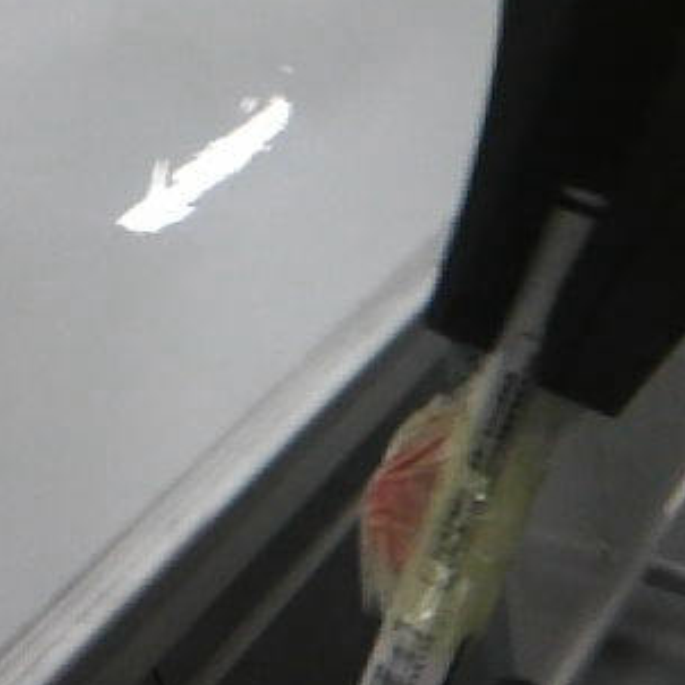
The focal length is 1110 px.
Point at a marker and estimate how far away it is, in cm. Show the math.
Position in the image: (504, 434)
Opposite edges: (421, 531), (507, 566)
Size in the image = sqrt((507 - 421)**2 + (566 - 531)**2) = 93 px
Physical size ~ 1.6 cm
Depth = focal length * physical size / size in the image = 1110 * 1.6 / 93 = 19.1 cm
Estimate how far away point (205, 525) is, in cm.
36.1
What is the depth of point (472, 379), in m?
0.187
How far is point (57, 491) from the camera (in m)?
0.344
